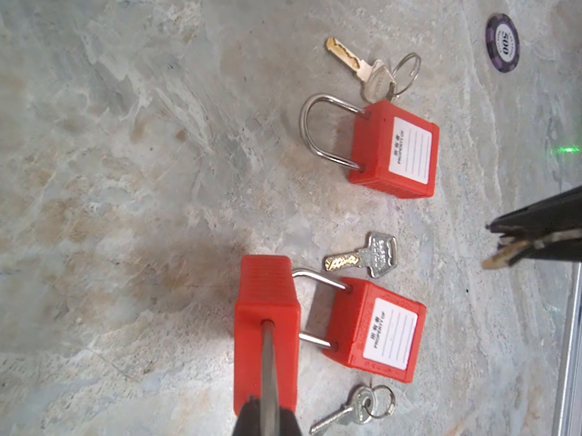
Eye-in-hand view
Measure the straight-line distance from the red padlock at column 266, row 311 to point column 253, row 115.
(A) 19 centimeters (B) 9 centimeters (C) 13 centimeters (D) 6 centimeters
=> (B) 9 centimeters
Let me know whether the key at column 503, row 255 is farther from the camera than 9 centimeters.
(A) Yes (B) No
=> (A) Yes
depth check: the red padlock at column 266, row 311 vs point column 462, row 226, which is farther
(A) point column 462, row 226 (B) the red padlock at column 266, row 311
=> (A) point column 462, row 226
